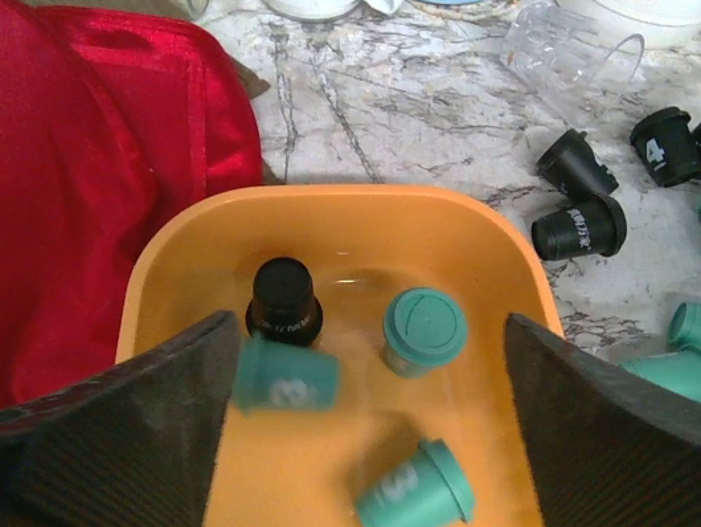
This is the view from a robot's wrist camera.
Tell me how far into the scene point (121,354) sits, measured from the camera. 7.1 in
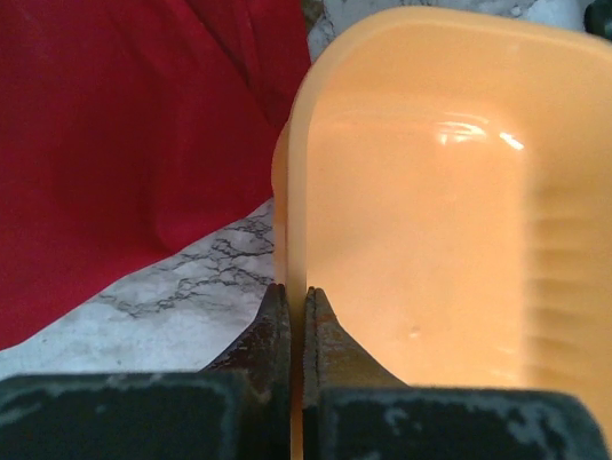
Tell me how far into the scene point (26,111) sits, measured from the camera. 7.8 in
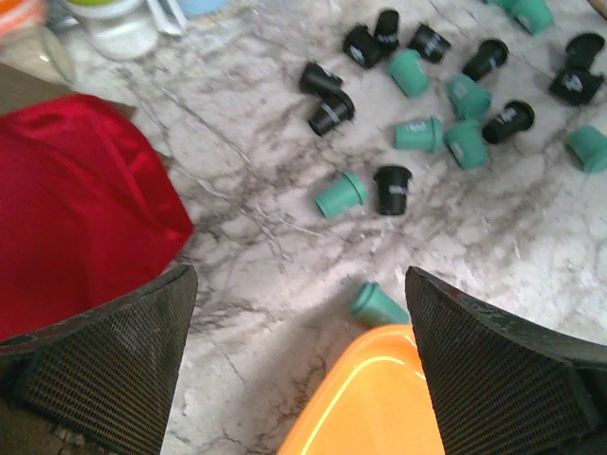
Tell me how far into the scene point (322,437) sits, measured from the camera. 11.1 in
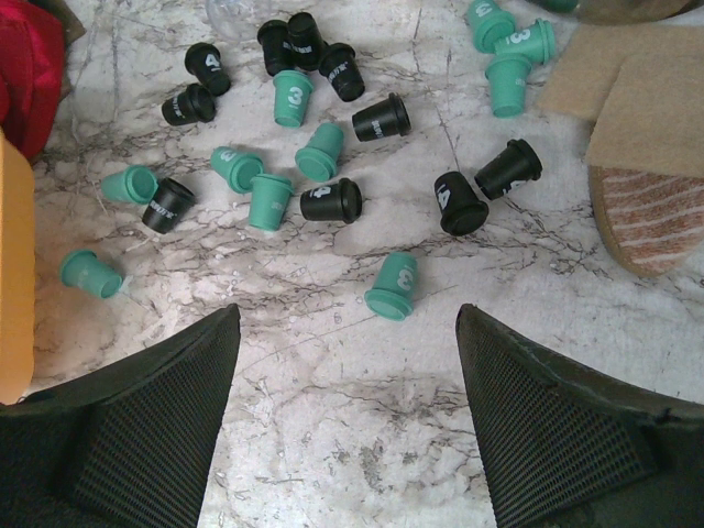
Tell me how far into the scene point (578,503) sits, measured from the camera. 2.8 in
